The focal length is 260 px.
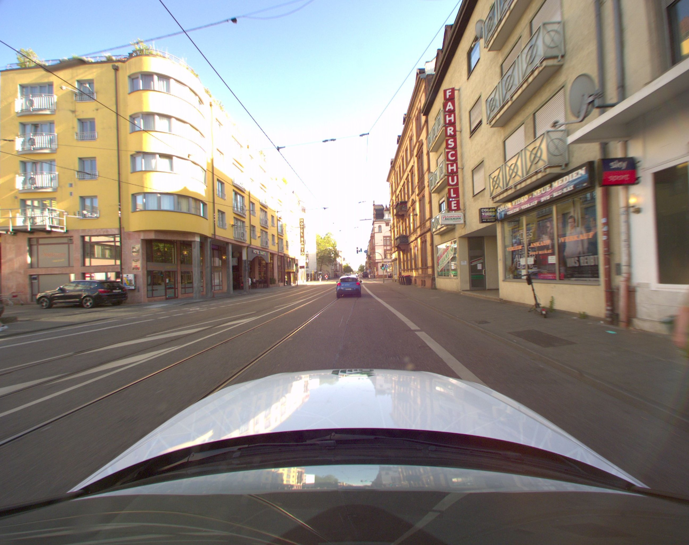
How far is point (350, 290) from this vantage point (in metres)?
16.9

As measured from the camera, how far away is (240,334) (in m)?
7.13

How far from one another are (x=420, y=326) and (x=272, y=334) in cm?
415

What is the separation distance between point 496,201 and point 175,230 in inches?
777

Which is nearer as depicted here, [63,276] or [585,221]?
[585,221]

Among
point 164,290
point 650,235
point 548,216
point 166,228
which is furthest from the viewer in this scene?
point 164,290

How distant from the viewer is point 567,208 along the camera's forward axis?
293 inches

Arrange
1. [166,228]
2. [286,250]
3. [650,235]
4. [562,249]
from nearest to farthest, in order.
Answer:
[650,235] < [562,249] < [166,228] < [286,250]

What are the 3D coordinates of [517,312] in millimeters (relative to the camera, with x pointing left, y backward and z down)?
(-5259, -8043, 1259)

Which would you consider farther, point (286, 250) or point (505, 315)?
point (286, 250)

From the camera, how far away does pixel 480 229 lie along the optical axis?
12209 mm

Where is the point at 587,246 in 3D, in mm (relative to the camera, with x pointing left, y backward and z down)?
(-6303, -6836, -643)

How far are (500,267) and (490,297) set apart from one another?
1599 millimetres

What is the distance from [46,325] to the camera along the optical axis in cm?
1050

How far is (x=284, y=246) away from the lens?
42189 mm

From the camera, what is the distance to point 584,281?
6.56 m

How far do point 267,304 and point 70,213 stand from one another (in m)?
16.2

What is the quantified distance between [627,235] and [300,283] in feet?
165

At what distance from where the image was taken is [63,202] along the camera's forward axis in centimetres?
1827

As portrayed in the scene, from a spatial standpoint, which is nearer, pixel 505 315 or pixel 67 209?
pixel 505 315

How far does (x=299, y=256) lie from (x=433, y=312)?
45.0 m

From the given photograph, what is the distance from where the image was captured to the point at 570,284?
692cm

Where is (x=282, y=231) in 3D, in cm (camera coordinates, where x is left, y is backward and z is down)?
(1091, -4211, -635)
